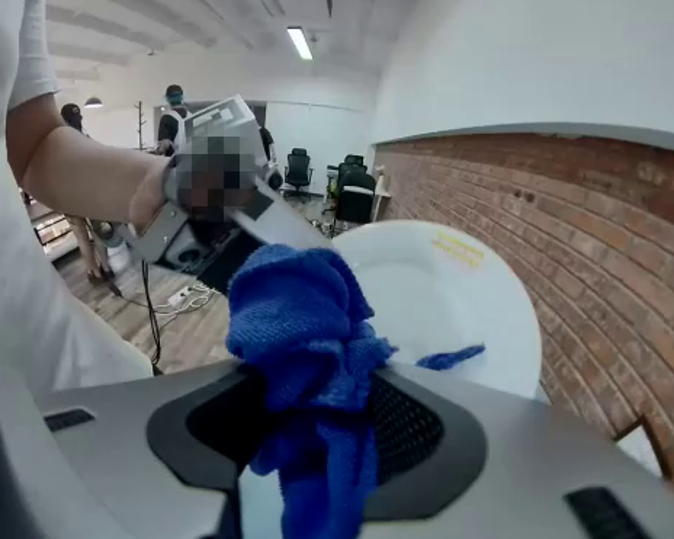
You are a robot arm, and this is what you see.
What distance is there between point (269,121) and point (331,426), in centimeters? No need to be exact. Approximately 559 centimeters
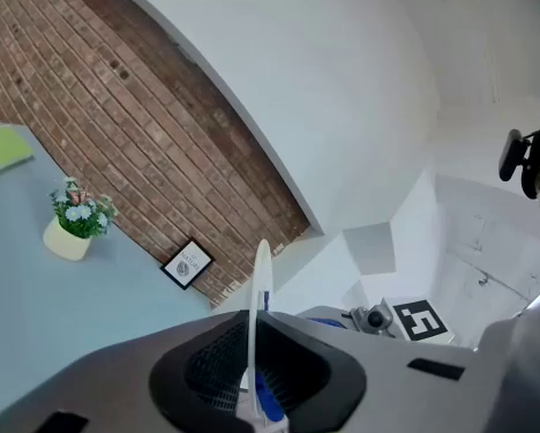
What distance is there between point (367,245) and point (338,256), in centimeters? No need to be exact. Approximately 15 centimeters
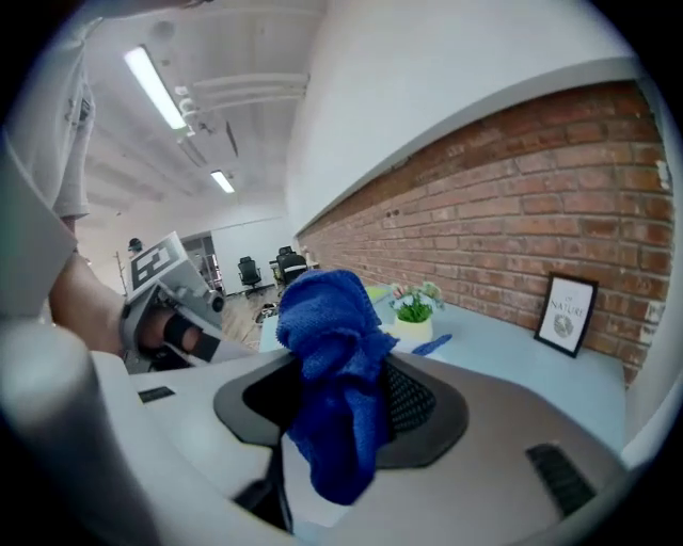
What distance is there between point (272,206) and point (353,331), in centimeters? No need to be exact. Approximately 540 centimeters
